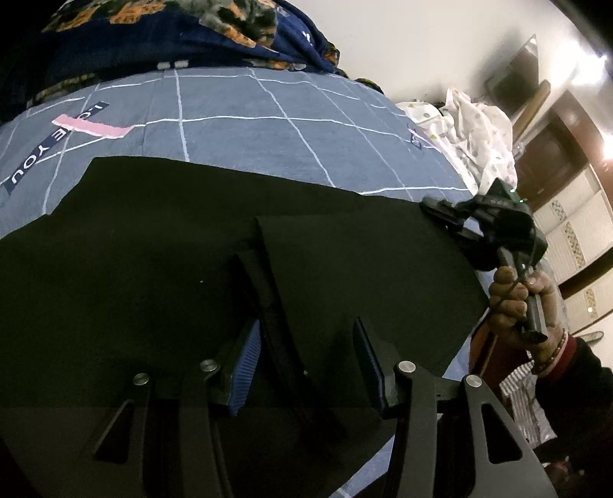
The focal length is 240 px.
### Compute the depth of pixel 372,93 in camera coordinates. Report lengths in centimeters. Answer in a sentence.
Along the camera's viewing axis, pixel 372,93 is 51.4 cm out.

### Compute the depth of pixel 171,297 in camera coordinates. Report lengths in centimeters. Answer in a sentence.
Along the camera's viewing axis, pixel 171,297 is 9.9 cm out.

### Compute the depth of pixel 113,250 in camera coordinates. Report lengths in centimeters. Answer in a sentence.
Along the camera's viewing axis, pixel 113,250 is 8.9 cm out.

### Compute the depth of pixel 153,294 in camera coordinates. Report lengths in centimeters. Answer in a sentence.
Along the camera's viewing axis, pixel 153,294 is 9.4 cm out.

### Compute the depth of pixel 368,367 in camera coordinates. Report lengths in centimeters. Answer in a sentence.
Along the camera's viewing axis, pixel 368,367 is 8.7 cm out.

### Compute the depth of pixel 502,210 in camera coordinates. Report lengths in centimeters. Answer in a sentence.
Along the camera's viewing axis, pixel 502,210 is 20.5 cm out.

